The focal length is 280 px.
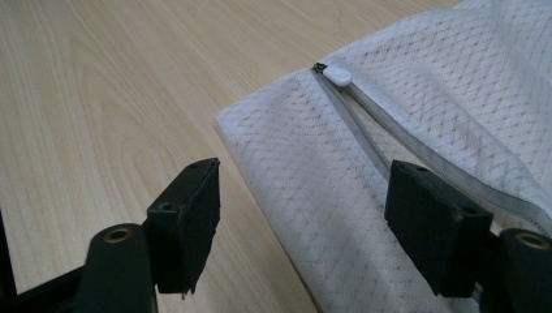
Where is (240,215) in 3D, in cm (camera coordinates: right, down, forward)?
(-1.7, 2.9, 13.7)

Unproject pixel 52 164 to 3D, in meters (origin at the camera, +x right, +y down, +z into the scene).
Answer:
(-0.126, 0.005, 0.159)

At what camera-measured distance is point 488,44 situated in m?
0.173

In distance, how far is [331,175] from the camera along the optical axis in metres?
0.144

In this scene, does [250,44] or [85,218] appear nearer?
[85,218]

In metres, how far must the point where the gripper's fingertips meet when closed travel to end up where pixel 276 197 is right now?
0.031

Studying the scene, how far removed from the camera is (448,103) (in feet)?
0.506

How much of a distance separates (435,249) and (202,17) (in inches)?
8.92

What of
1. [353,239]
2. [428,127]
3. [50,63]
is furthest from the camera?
[50,63]

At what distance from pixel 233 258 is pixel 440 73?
16.4 cm

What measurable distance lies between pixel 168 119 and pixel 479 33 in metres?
0.200

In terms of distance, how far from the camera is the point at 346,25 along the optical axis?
20.9 cm

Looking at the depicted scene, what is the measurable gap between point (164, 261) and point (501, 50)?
0.702ft

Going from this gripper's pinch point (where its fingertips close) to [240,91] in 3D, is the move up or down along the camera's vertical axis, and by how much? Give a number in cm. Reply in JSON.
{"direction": "up", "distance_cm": 4.7}

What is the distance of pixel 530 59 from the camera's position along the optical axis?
6.85 inches

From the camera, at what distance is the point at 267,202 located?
0.139 m

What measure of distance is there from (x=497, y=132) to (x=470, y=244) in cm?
11.9

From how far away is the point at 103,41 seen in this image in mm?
217

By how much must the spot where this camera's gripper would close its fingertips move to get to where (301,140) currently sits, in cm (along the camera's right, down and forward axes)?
(0.5, -1.5, 4.4)

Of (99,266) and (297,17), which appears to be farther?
(297,17)

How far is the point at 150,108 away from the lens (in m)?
0.177

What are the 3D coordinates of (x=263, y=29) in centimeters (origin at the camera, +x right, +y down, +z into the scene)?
(-0.9, -9.5, 21.2)

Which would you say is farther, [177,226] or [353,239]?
[353,239]

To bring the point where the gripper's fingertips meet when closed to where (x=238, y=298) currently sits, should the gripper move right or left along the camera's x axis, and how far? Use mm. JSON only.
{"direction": "left", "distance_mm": 24}

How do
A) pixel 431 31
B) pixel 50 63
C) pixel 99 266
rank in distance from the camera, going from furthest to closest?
pixel 50 63 → pixel 431 31 → pixel 99 266

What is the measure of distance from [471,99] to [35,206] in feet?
0.808

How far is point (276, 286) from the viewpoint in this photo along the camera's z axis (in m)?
0.119
